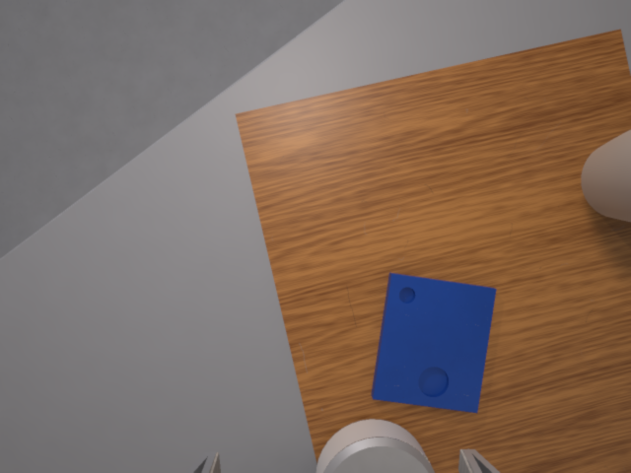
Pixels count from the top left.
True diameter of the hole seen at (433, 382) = 0.9 inches
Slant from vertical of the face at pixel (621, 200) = 7 deg
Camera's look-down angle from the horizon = 88 deg
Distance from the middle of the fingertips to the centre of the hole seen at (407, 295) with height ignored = 2.8 inches
